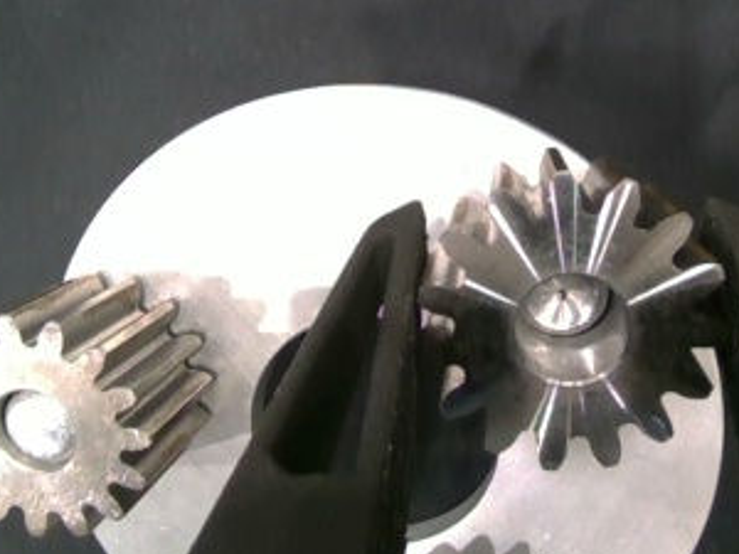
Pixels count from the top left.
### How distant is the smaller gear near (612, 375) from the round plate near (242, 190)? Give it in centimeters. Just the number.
8.0

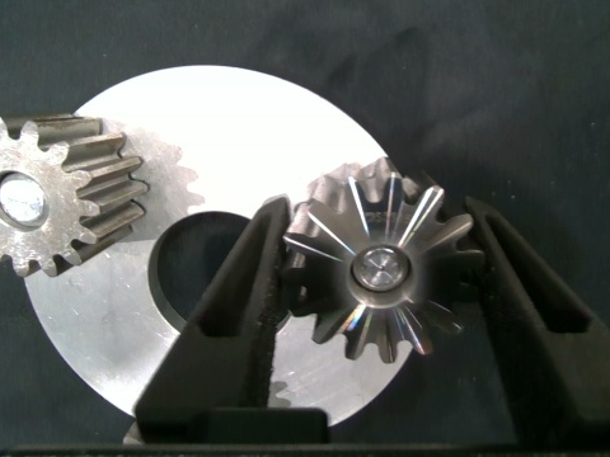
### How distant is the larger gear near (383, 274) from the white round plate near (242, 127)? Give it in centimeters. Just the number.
5.9

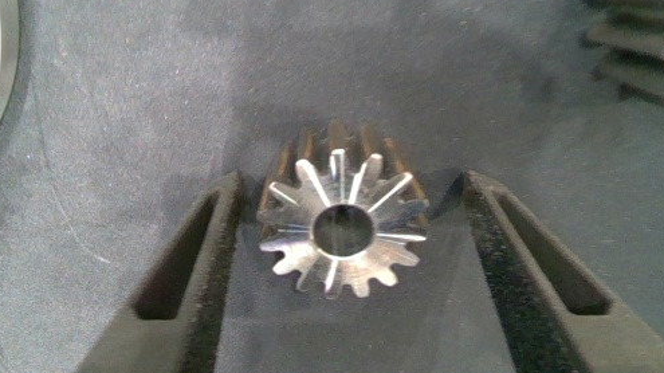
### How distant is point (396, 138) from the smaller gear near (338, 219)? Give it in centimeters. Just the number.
3.0

